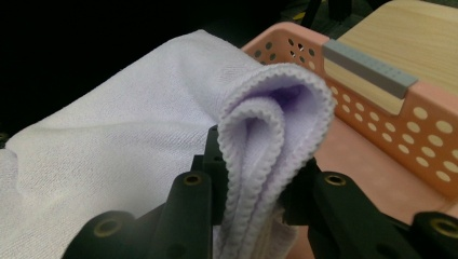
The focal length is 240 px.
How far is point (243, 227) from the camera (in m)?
0.080
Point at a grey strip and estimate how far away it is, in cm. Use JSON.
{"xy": [369, 67], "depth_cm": 17.4}
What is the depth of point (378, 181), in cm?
20.0
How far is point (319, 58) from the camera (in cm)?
22.5
